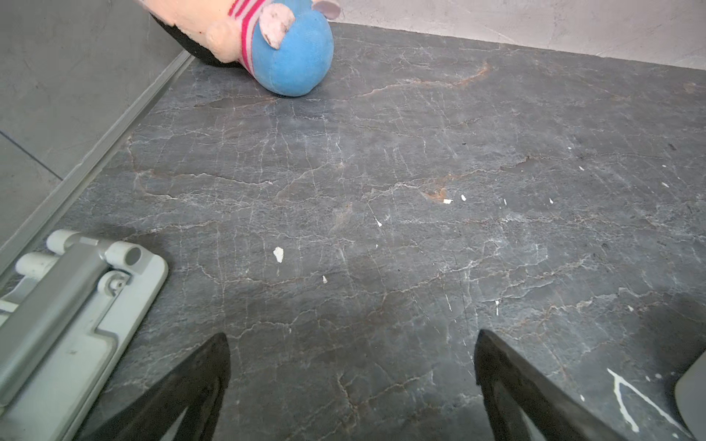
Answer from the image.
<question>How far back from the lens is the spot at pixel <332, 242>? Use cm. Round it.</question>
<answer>Around 17 centimetres.</answer>
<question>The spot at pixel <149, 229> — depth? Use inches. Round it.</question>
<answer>The depth is 7 inches.</answer>
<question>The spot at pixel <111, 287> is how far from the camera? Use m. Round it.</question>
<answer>0.13 metres, roughly.</answer>
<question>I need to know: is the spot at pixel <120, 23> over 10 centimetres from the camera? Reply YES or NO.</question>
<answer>YES</answer>
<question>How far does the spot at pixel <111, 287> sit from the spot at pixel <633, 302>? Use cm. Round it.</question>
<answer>Around 31 centimetres.</answer>
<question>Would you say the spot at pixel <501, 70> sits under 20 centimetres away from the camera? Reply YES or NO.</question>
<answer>NO</answer>
